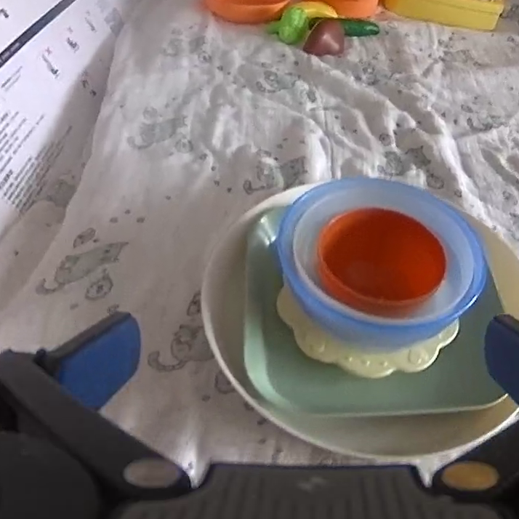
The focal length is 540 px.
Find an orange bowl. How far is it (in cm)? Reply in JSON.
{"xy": [381, 262], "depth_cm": 28.2}
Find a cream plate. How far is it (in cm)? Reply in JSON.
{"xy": [225, 302], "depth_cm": 27.7}
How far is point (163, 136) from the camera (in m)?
0.400
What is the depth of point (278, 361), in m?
0.259
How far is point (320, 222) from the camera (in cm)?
27.9
